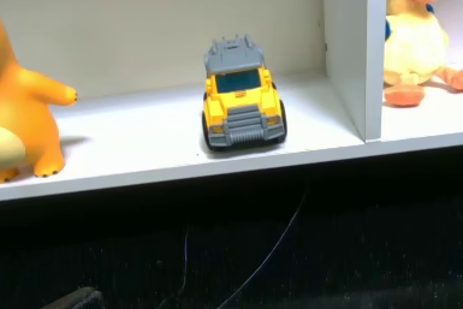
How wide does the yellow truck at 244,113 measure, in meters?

0.053 m

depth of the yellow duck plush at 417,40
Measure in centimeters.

32.5 cm

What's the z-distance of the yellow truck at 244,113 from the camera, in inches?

11.0 in

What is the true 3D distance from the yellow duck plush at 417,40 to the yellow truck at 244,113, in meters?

0.166 m

